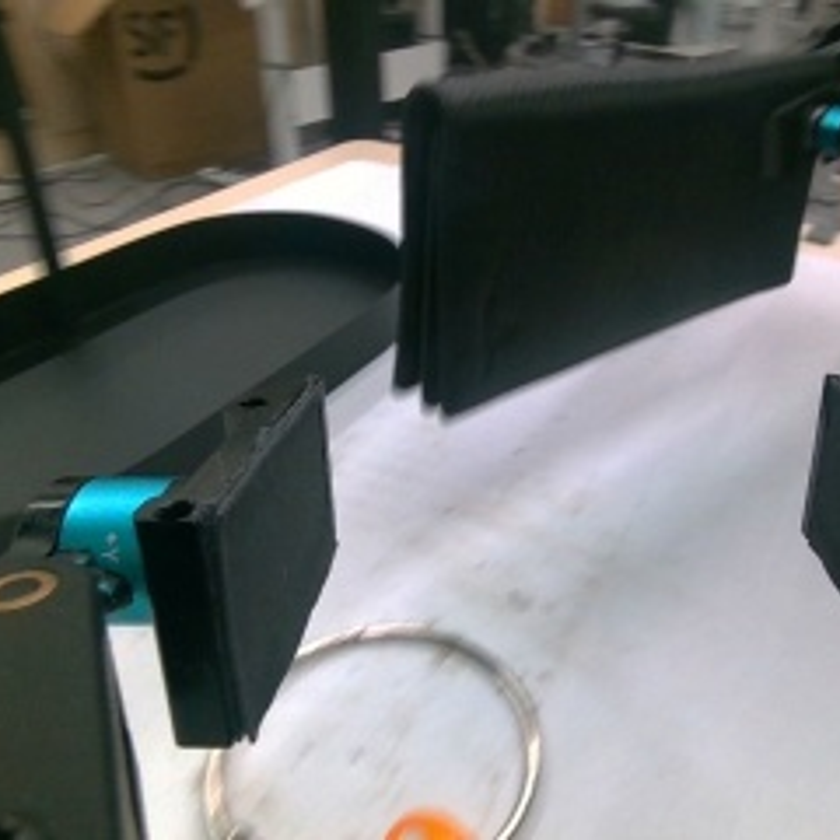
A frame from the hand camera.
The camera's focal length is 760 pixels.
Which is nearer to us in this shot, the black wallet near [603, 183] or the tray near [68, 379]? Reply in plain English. When the black wallet near [603, 183] and the tray near [68, 379] are compared by distance to the camera, the closer is the black wallet.
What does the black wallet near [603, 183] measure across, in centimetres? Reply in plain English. A gripper closing on the black wallet near [603, 183] needs an opening of about 9.0 cm.
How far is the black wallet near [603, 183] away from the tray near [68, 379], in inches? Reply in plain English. As the crow flies, the black wallet near [603, 183] to the tray near [68, 379] is 10.7 in.
